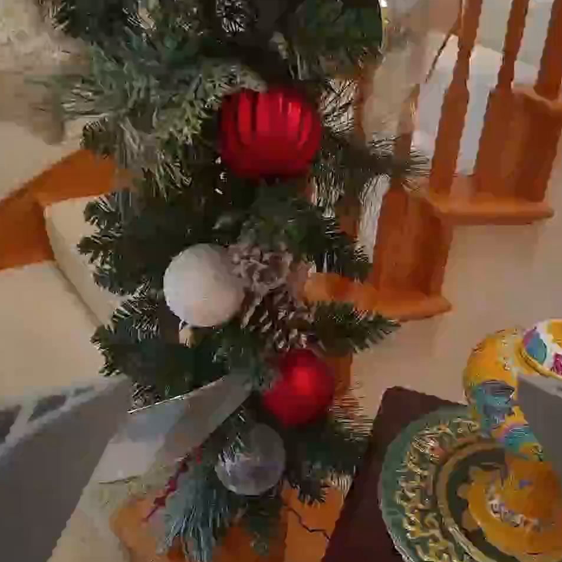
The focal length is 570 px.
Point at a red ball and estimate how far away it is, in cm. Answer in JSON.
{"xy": [269, 131], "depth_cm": 39.4}
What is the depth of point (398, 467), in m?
0.518
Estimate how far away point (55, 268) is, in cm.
177.1
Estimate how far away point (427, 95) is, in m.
1.068
